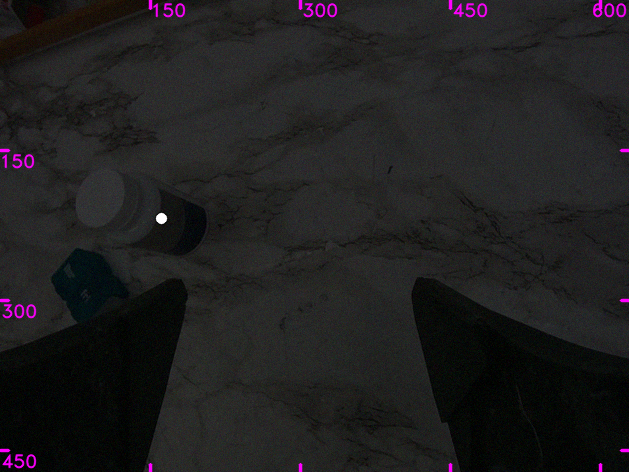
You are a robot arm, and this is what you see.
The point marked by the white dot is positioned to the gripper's left.
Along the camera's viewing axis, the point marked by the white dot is 25.8 cm out.
